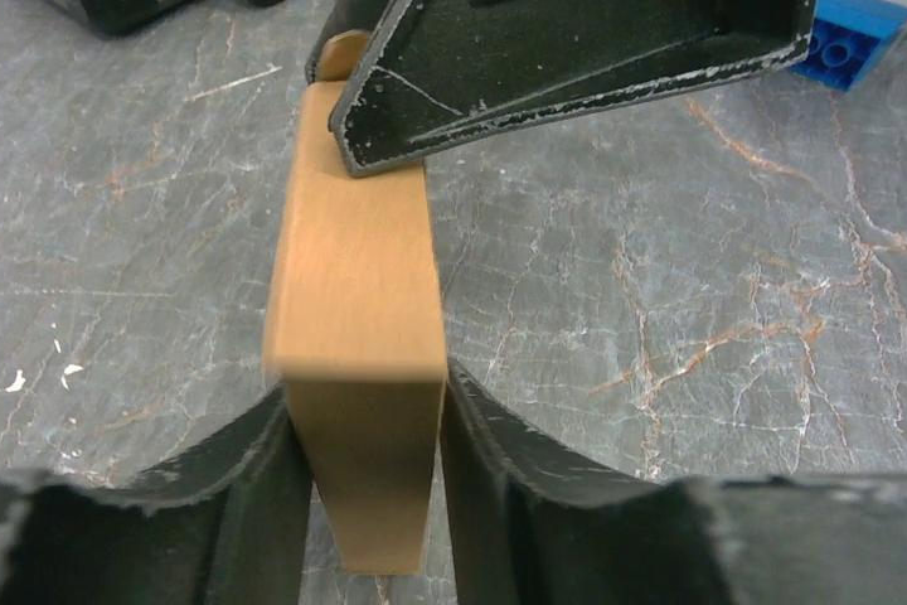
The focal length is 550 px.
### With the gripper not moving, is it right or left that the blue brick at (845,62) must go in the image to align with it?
Left.

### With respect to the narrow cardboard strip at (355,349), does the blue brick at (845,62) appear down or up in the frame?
Up.

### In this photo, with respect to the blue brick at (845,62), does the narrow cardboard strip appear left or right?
Left.

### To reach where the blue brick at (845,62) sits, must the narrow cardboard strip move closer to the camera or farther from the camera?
Farther.

